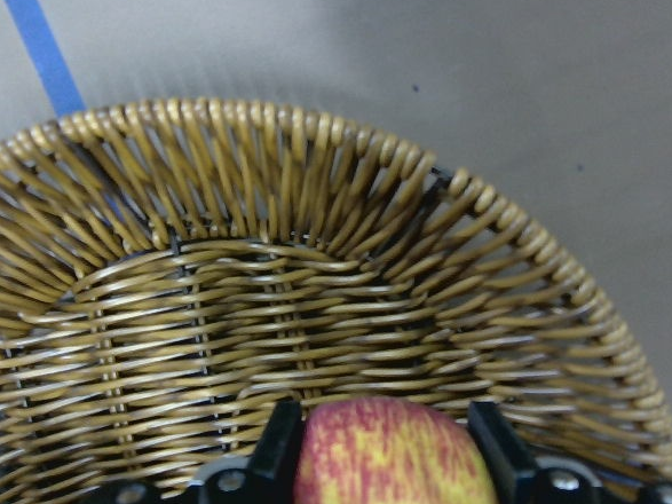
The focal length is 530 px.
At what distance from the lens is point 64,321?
0.172 meters

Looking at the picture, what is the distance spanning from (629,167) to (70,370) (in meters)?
0.190

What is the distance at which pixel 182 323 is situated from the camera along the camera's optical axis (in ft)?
0.561

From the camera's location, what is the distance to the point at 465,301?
0.548ft

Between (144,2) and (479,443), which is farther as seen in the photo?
(144,2)

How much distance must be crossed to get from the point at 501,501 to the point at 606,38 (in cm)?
13.4

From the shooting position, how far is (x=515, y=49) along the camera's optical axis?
0.525 ft

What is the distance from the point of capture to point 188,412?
174 millimetres

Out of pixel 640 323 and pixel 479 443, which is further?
pixel 640 323

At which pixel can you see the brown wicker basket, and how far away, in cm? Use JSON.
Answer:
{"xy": [250, 269], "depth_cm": 17.0}

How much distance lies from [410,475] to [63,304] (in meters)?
0.125

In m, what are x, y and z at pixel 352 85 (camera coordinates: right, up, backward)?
(0.005, 0.051, -0.163)

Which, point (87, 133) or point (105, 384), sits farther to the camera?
point (105, 384)

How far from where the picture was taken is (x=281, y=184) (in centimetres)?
15.5

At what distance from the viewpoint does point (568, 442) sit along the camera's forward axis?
160mm

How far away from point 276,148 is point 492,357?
0.093 metres

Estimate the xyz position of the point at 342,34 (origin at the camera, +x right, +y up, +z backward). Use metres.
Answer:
(0.002, 0.066, -0.162)

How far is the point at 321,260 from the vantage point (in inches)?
6.66
